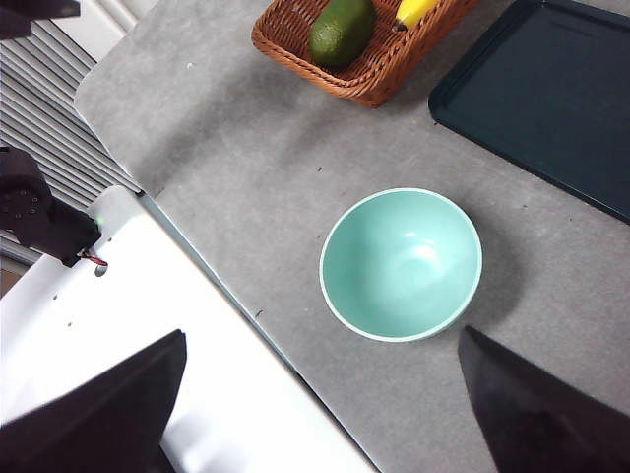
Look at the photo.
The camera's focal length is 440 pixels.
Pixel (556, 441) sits 7.9 centimetres from the camera.
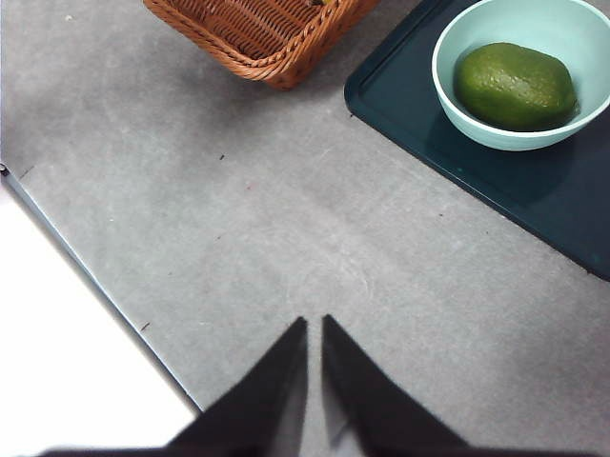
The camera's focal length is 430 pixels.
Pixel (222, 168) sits 38.2 centimetres from the camera.
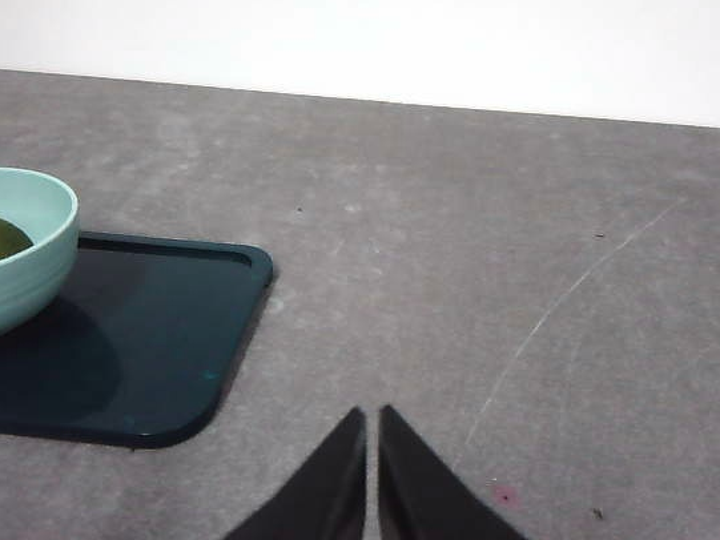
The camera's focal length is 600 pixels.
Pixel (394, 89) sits 66.9 centimetres from the camera.
